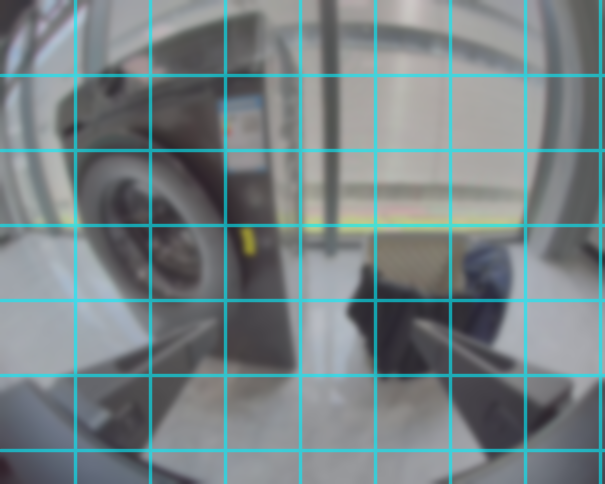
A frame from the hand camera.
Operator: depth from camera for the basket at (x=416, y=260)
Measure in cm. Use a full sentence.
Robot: The basket at (x=416, y=260) is at a depth of 66.0 centimetres.
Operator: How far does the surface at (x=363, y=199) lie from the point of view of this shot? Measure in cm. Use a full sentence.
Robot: The distance between the lens and the surface at (x=363, y=199) is 113.1 centimetres.
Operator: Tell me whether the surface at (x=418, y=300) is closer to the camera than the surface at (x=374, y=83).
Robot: Yes.
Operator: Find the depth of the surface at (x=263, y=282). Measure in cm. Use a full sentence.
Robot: The range from the camera to the surface at (x=263, y=282) is 41.1 centimetres.
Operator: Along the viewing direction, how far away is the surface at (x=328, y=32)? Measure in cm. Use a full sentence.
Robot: The surface at (x=328, y=32) has a depth from the camera of 58.4 centimetres.
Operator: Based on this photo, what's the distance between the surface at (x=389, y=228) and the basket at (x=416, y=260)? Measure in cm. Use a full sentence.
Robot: The direct distance between the surface at (x=389, y=228) and the basket at (x=416, y=260) works out to 59.3 centimetres.
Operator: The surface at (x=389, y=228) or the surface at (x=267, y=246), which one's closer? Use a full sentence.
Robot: Between the surface at (x=389, y=228) and the surface at (x=267, y=246), the nearer to the camera turns out to be the surface at (x=267, y=246).
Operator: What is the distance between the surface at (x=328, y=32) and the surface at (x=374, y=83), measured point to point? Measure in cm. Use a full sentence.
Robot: The distance of the surface at (x=328, y=32) from the surface at (x=374, y=83) is about 33.9 centimetres.
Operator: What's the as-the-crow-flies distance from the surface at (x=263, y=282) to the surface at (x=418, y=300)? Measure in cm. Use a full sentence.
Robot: Between the surface at (x=263, y=282) and the surface at (x=418, y=300), the distance is 32.3 centimetres.
